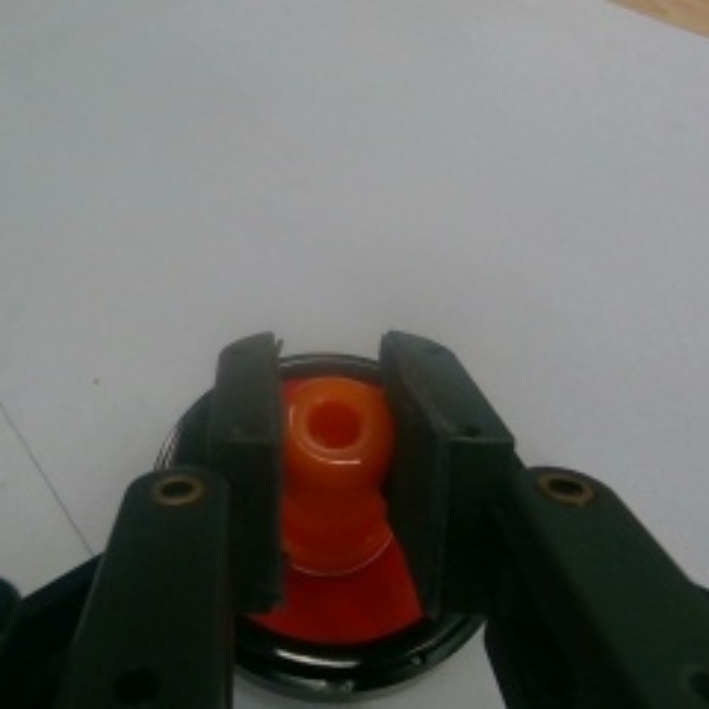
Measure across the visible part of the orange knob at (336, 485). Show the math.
Real size ≈ 2.9 cm
Endpoints: (336, 379), (336, 574)
Size in pixels = 574 − 379 = 195 px
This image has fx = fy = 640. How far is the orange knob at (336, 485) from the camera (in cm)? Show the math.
Depth = focal length × real size / size in pixels = 640 × 2.9 / 195 = 9.5 cm
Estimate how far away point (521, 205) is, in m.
0.195
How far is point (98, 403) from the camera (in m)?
0.152
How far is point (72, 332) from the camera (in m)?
0.166
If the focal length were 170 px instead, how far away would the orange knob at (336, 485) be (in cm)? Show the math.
Depth = focal length × real size / size in pixels = 170 × 2.9 / 195 = 2.5 cm
